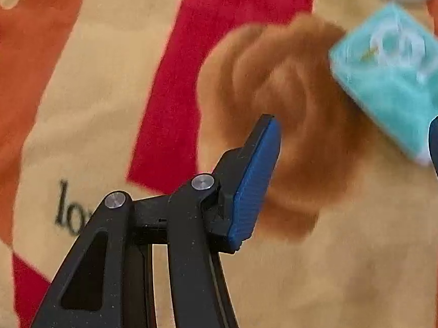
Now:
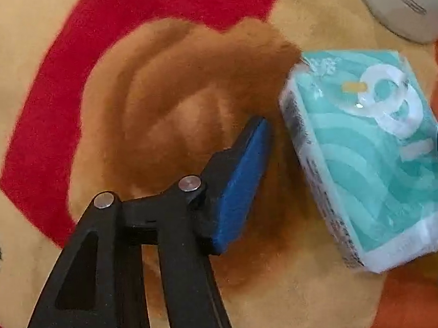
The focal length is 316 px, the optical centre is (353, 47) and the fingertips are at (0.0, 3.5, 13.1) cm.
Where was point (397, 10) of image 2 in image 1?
out of view
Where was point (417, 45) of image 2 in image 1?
[413, 5]
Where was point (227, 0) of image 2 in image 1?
[281, 6]
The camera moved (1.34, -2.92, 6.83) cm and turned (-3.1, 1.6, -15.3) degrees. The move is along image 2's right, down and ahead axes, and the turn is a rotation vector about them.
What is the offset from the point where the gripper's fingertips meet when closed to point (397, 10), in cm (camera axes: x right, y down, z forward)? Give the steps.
In image 1: out of view, so can't triangulate
Estimated depth ≈ 15.2 cm
Right of the camera = (x - centre x) × depth / focal length = (397 - 353) × 15.2 / 316 = 2.1 cm
Down from the camera = (y - centre y) × depth / focal length = (10 - 47) × 15.2 / 316 = -1.8 cm
From the fingertips = (right, down, depth) - fingertips = (2.1, -1.8, 15.2) - (0.0, 3.5, 13.1) = (2.1, -5.3, 2.1) cm
Between the fingers? no
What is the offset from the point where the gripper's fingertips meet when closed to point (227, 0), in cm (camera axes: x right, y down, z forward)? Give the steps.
In image 1: (281, 6)
Lens distortion: too large to triangulate
Estimated depth ≈ 13.2 cm
Right of the camera ≈ -5.6 cm
Down from the camera ≈ -2.1 cm
From the fingertips = (right, down, depth) - fingertips = (-5.6, -2.1, 13.2) - (0.0, 3.5, 13.1) = (-5.6, -5.6, 0.1) cm
Between the fingers? no
